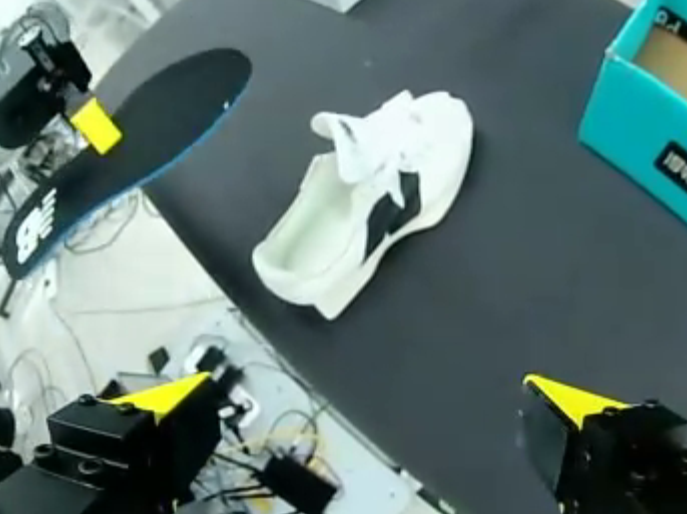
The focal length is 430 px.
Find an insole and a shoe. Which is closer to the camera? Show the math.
Insole: pixel (173, 115), depth: about 28.4 cm
Shoe: pixel (357, 193), depth: about 38.0 cm
Compare the depths: 28.4 < 38.0
Answer: insole
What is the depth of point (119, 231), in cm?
153.7
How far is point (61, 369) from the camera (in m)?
1.393
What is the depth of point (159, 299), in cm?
139.4
